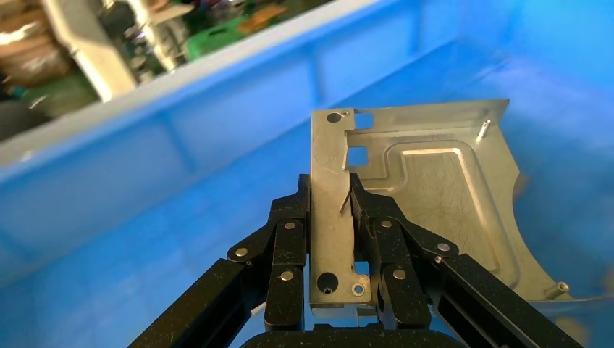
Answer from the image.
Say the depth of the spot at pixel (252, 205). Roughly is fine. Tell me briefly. 245 mm.
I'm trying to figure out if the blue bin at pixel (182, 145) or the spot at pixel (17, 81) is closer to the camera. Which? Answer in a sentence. The blue bin at pixel (182, 145) sits closer.
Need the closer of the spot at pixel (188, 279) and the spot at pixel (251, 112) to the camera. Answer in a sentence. The spot at pixel (188, 279) is in front.
